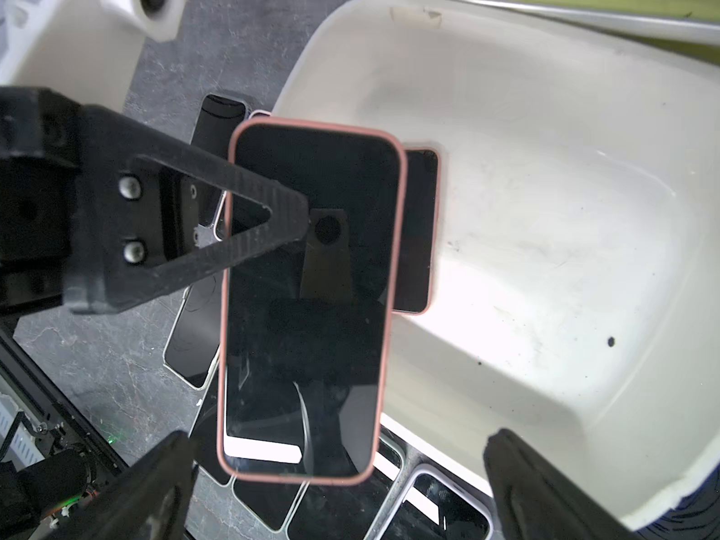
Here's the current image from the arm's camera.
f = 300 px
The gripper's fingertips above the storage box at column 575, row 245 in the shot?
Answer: no
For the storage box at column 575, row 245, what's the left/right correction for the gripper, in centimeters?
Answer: right 19.6 cm
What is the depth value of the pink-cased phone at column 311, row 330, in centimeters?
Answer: 15.3 cm
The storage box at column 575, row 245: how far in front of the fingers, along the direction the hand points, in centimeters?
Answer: 17.9 cm
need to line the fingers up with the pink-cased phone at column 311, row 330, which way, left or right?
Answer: left
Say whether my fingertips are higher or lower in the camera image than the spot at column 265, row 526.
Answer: higher
